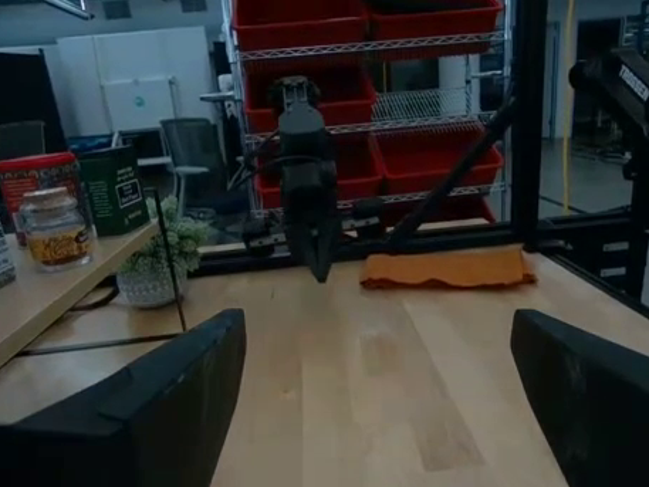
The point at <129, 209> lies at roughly 18 inches from the camera.
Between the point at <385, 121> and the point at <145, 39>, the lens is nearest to the point at <385, 121>.
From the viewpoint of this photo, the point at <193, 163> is 138 inches away.
